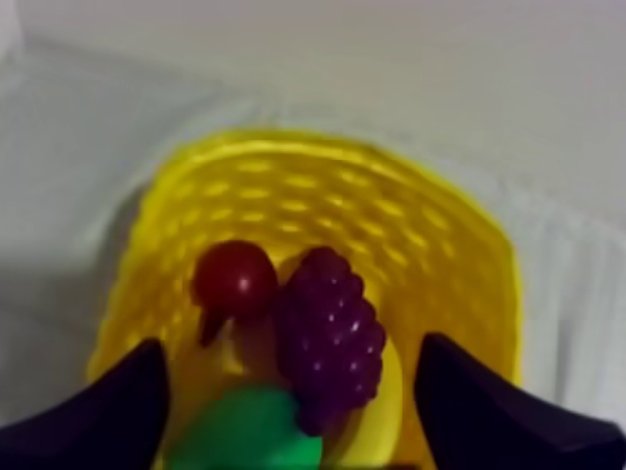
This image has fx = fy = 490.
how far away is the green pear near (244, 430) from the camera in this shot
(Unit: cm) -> ~23.1 cm
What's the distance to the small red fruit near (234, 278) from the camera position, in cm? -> ~28.4 cm
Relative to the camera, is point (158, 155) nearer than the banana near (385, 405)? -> no
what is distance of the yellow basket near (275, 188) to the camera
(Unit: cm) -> ~28.7 cm
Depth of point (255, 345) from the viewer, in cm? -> ~29.7 cm
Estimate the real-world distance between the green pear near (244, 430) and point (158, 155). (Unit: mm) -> ~232 mm
